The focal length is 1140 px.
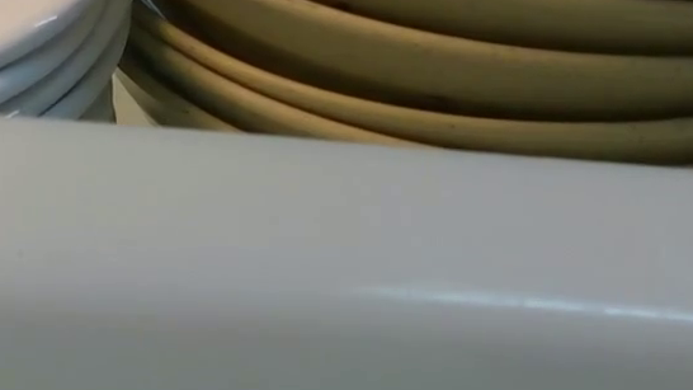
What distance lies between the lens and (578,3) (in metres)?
0.226

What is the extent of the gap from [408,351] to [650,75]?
0.110 meters

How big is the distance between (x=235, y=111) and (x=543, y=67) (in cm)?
7.0

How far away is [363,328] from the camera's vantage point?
0.141 metres

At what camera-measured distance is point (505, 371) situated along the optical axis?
0.481ft

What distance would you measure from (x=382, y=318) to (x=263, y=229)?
0.019 m

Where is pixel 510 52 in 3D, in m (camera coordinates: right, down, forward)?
(0.032, -0.028, 0.233)

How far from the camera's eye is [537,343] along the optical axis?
0.475ft

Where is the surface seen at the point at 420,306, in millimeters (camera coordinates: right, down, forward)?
(9, 14, 142)

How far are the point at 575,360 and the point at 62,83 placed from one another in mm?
137

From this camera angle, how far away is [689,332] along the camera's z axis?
0.482ft

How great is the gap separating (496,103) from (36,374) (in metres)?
0.131

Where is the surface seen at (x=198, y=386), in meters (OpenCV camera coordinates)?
(-0.019, 0.025, 0.145)

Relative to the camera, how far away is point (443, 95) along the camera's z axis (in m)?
0.245

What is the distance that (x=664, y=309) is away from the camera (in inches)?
5.79

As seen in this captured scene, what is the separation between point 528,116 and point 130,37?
0.094 m

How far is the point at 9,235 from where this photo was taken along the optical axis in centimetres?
13.9

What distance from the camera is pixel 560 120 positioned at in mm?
247
